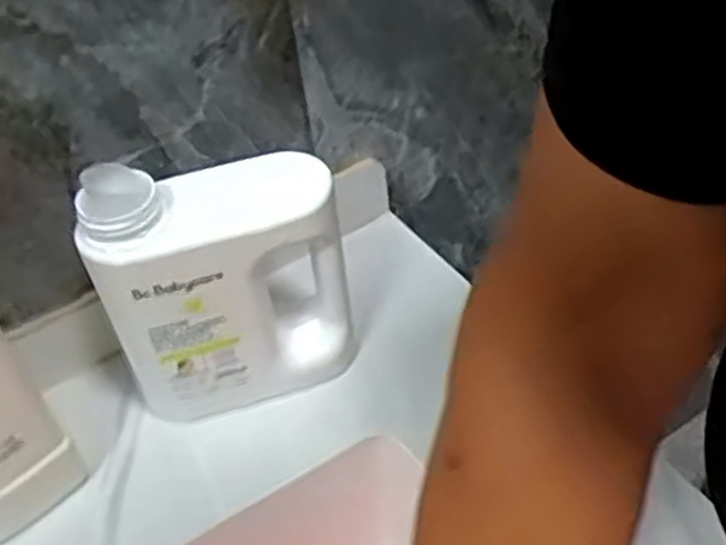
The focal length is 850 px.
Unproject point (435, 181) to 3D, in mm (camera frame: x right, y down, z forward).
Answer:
(63, -78, 728)

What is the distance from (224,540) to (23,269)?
209mm

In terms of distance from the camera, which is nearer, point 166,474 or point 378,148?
point 166,474

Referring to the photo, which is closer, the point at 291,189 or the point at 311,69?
the point at 291,189

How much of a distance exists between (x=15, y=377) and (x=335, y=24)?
300 millimetres

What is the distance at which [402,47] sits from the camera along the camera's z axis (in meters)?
0.614

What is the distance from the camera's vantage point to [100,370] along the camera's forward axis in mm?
591

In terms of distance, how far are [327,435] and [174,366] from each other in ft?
0.381

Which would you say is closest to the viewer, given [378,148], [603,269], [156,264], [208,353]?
[603,269]

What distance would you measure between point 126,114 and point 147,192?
8.1 cm

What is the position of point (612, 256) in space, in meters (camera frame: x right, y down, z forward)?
(0.084, -0.005, 0.285)

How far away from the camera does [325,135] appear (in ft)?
2.037

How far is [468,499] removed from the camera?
31.6 cm

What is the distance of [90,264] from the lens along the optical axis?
0.455m

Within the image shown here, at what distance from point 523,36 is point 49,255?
40.6cm

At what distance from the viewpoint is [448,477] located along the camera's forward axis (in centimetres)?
31.7

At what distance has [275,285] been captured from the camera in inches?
24.99

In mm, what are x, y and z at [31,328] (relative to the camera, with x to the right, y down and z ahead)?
(-215, 36, 554)

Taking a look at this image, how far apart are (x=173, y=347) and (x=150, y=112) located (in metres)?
0.143

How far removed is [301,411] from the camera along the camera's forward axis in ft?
1.852

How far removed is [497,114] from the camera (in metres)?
0.726

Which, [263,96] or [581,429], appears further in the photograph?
[263,96]

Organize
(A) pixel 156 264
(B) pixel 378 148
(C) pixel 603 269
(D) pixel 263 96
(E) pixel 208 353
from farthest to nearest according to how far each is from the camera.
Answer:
(B) pixel 378 148
(D) pixel 263 96
(E) pixel 208 353
(A) pixel 156 264
(C) pixel 603 269
